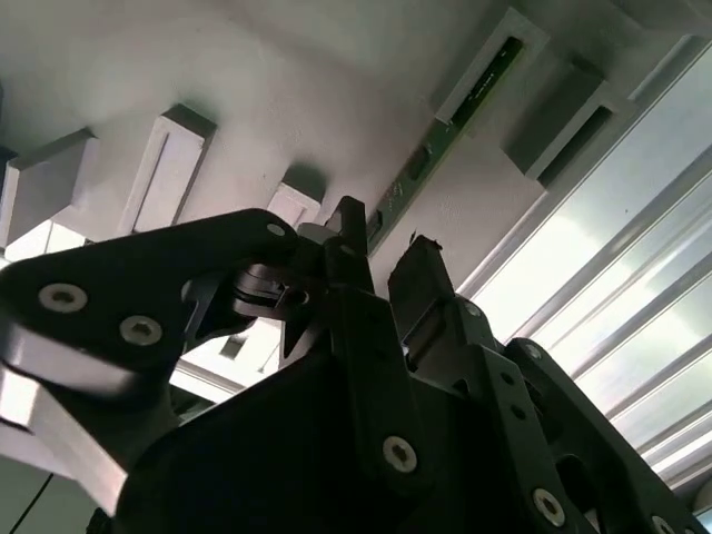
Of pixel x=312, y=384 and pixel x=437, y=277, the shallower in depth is pixel x=312, y=384.
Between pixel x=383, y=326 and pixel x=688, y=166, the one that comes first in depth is pixel x=383, y=326.
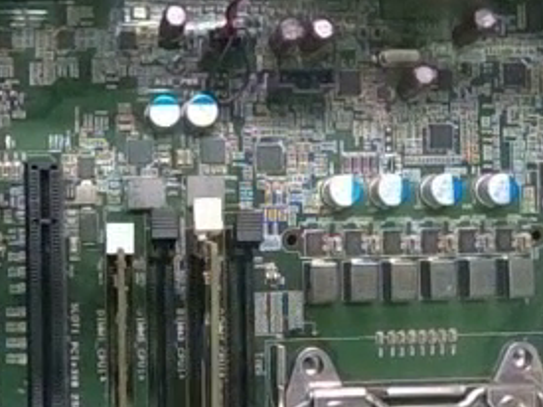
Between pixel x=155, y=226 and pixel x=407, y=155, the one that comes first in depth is pixel x=155, y=226.
